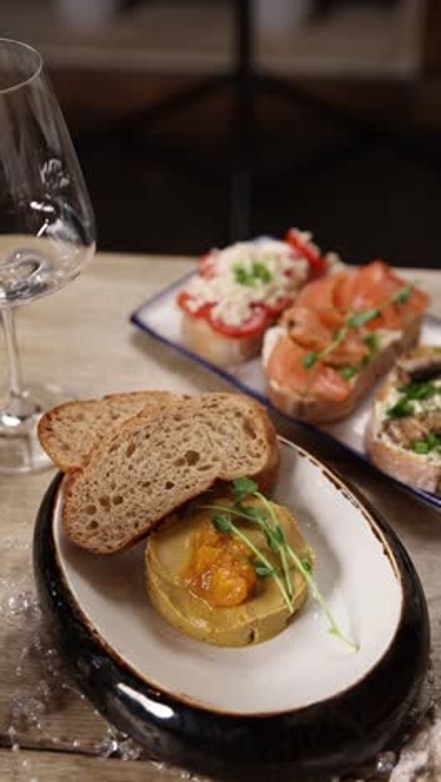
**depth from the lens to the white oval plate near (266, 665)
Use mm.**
748 mm.

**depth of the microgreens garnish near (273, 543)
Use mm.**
765 mm.

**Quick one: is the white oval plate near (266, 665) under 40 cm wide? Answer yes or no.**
Yes.

